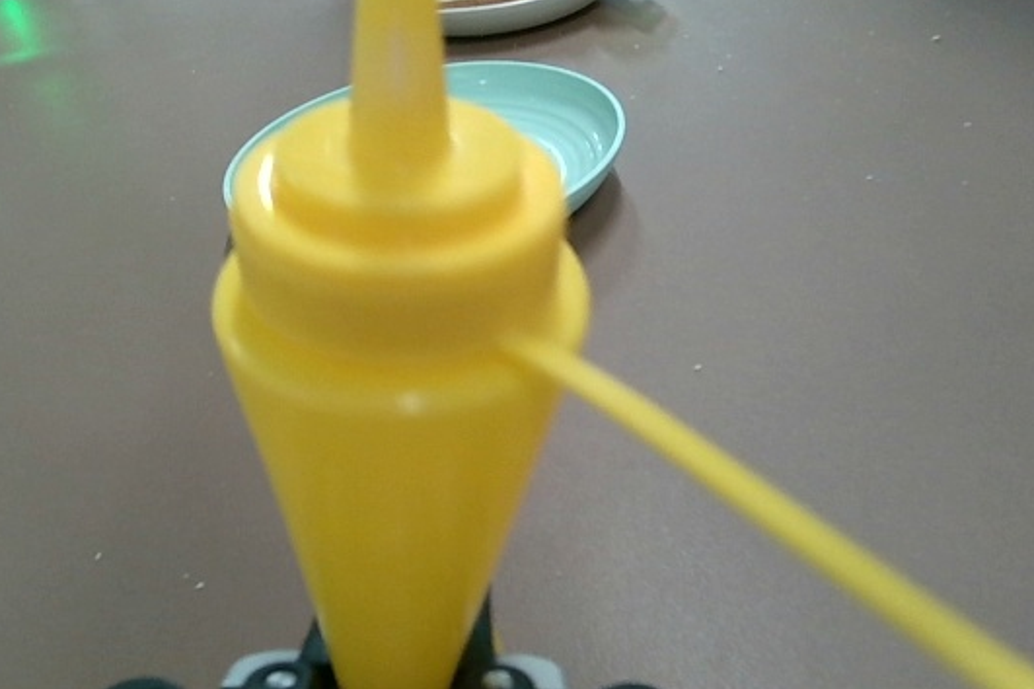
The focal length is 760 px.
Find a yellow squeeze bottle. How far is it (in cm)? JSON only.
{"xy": [400, 222], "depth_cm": 6.9}
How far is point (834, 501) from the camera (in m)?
0.213
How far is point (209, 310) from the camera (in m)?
0.336
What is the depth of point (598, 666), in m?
0.187
